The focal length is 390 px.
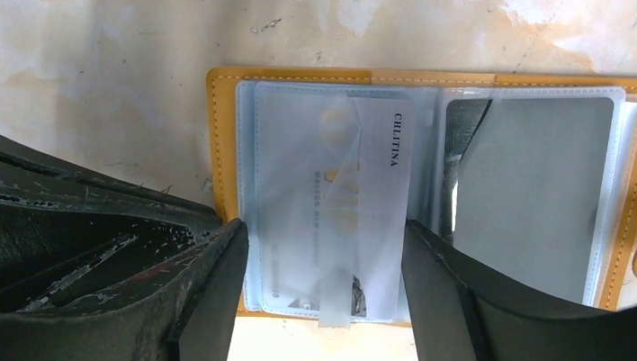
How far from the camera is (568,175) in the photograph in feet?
0.442

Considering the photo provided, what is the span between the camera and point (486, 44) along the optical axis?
131 millimetres

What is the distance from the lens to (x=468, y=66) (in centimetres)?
13.4

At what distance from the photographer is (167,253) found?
0.455 ft

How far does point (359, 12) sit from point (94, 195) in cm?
10.2

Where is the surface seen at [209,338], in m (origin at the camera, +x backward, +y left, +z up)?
(-0.104, 0.029, -0.042)

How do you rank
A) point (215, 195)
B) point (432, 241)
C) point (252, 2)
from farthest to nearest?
point (215, 195), point (252, 2), point (432, 241)

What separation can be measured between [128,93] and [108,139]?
0.85 inches

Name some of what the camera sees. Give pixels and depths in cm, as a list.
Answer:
- pale credit card (313, 179): 14.2 cm
- orange-tan card holder (223, 134): 14.9 cm

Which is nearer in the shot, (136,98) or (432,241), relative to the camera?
(432,241)

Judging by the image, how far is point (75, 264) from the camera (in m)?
0.116

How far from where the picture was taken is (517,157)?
13.4cm

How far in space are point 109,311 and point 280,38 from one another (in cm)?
10.5

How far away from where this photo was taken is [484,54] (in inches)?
5.18

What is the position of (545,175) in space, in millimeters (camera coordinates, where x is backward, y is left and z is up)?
(-135, -81, 2)

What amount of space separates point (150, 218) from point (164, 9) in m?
0.075

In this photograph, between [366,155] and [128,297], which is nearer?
[128,297]

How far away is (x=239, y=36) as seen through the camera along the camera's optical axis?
0.140 meters
